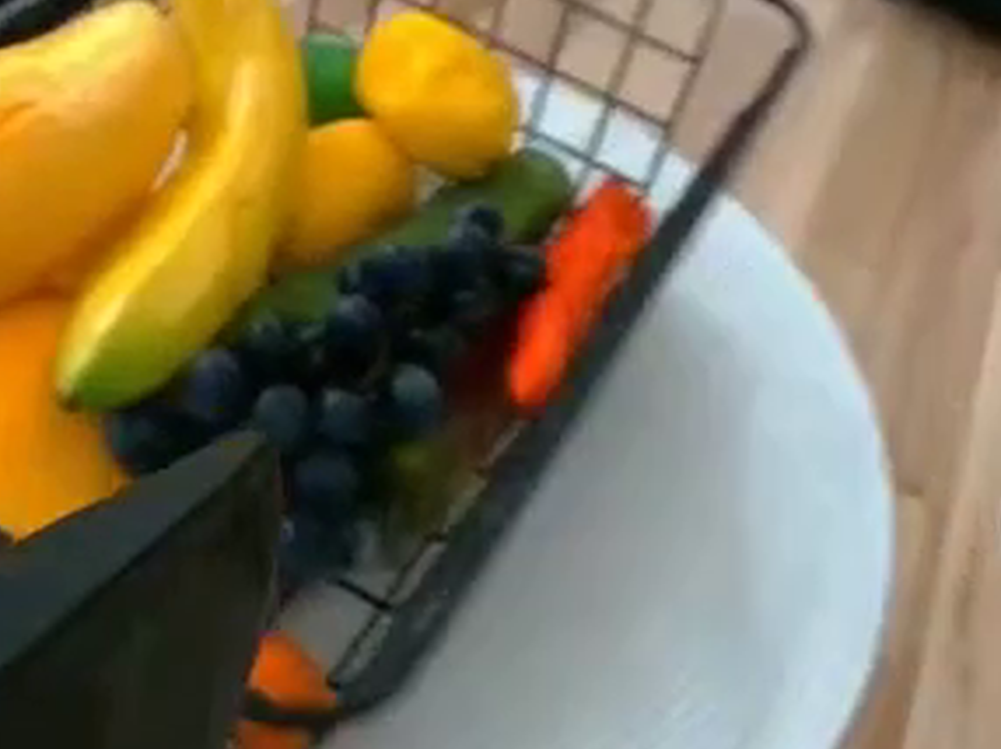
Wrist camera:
### Can you see whether the white disc or the mango is farther from the camera?
The white disc is the farther one.

### I'd like to know the width of the lemon.
64 mm or so.

### Please compute the straight-line distance between the banana at pixel (197, 148) and the red chilli at pixel (579, 288).
approx 125 mm

